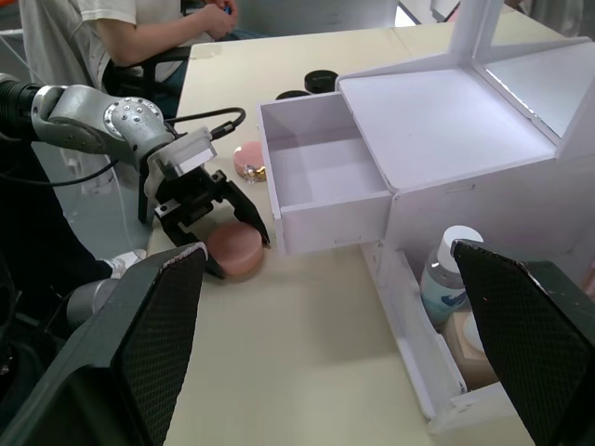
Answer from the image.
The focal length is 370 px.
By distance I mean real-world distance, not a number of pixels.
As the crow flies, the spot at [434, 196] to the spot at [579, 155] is 9.7 cm.
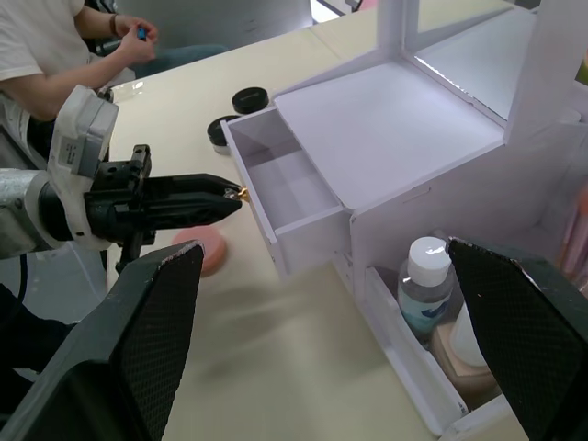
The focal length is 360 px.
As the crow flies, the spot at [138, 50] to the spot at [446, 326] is 104.1 cm.
